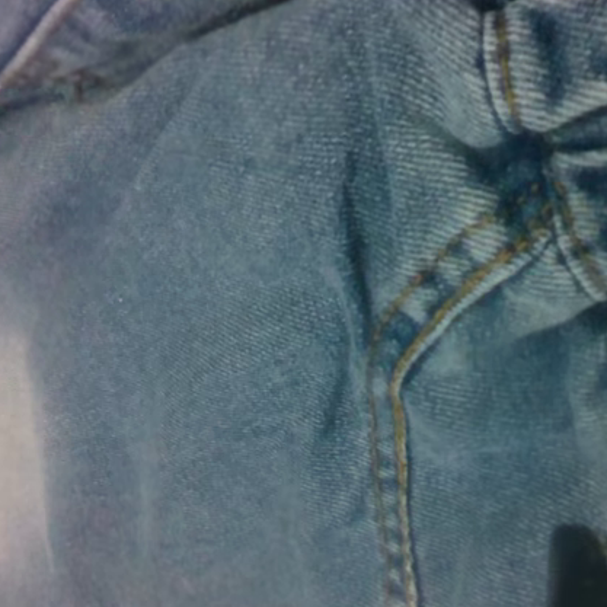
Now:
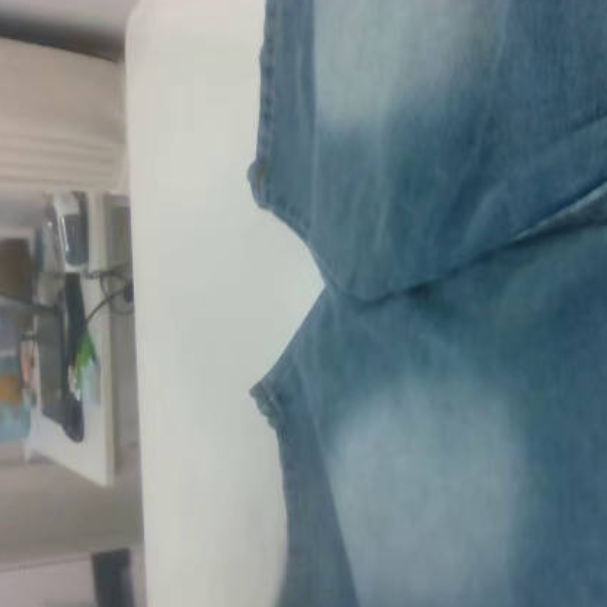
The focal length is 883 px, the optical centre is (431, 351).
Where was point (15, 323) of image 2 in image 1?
out of view
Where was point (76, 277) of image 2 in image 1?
out of view
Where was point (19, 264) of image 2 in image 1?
out of view
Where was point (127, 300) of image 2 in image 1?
out of view
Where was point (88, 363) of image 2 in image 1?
out of view
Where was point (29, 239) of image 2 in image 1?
out of view
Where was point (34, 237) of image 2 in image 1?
out of view
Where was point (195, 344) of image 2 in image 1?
out of view
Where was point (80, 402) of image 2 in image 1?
out of view
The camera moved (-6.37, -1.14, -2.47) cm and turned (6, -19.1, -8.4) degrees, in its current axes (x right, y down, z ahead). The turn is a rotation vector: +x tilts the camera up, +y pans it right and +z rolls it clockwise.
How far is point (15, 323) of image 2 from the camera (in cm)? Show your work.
In image 1: out of view, so can't triangulate
Depth ~ 255.6 cm
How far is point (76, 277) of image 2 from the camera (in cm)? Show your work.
In image 1: out of view, so can't triangulate
Depth ~ 180.8 cm
